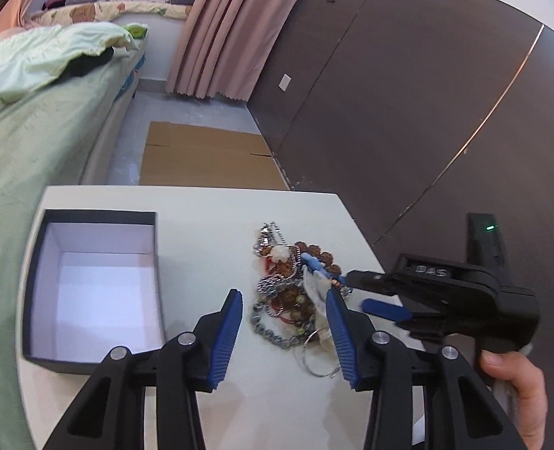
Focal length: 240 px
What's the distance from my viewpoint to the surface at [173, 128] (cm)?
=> 113.8
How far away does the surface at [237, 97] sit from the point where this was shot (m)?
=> 1.550
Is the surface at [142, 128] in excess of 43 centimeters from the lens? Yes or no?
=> yes
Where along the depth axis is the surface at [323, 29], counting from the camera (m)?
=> 0.913
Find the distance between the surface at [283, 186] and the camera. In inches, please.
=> 46.2
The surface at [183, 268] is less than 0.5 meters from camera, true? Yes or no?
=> yes
